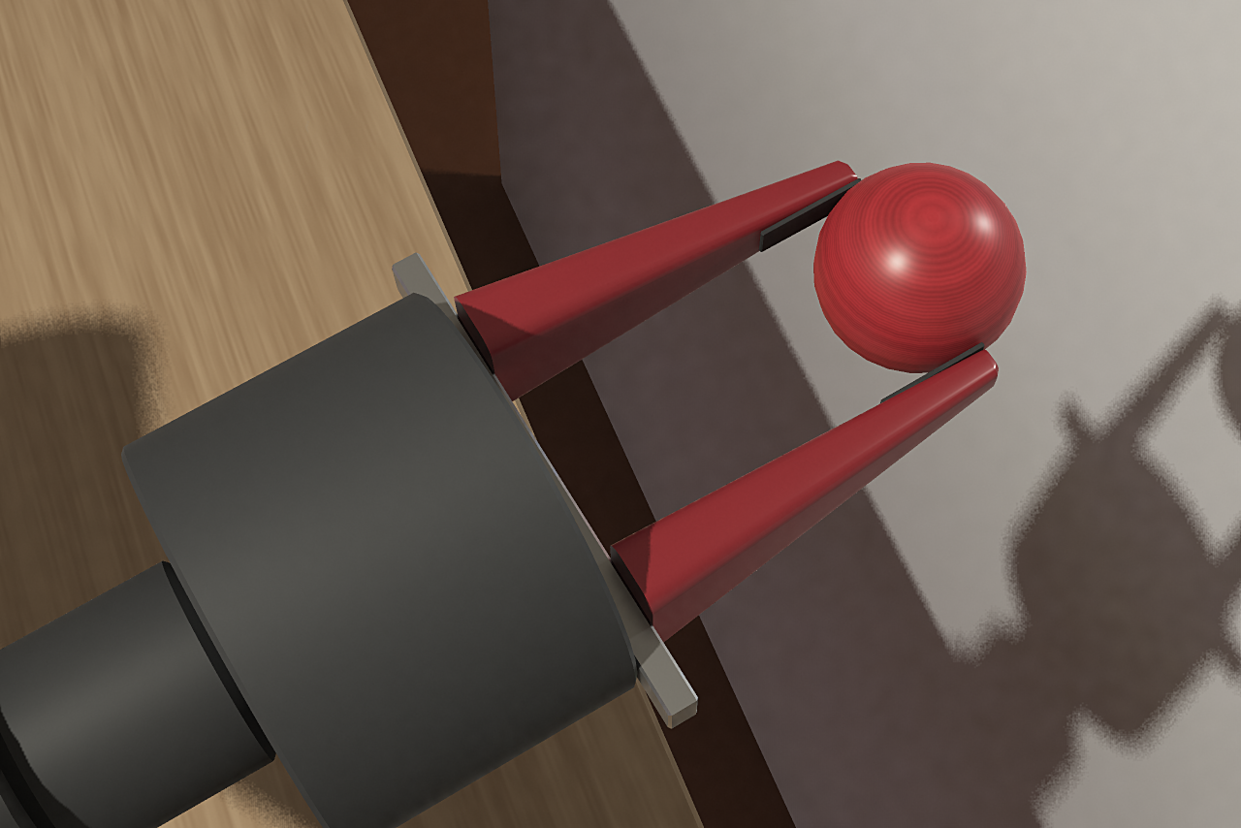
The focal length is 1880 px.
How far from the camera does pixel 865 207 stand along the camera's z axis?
345 mm

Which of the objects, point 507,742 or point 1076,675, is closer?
point 507,742

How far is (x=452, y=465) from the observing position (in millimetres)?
300

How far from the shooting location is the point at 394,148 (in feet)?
2.450

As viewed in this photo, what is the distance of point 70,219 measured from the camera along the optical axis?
728mm

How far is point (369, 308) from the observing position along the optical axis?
0.708 m

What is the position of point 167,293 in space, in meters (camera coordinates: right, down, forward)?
(-0.171, -0.046, 0.711)

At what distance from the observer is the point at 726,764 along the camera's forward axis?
4.936 feet

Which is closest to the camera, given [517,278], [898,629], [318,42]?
[517,278]

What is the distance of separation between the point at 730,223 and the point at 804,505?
58 millimetres

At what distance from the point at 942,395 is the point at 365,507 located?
0.110 m

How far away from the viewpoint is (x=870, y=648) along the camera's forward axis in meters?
1.125

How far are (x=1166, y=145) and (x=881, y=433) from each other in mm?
321

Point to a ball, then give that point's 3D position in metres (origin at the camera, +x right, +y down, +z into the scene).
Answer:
(919,267), at (0.054, -0.026, 0.338)

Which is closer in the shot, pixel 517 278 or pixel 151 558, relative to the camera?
pixel 517 278

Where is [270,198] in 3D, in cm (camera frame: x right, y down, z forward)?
(-13.7, -8.4, 73.4)

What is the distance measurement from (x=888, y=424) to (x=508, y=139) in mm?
1387

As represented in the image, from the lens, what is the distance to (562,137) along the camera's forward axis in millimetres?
1477
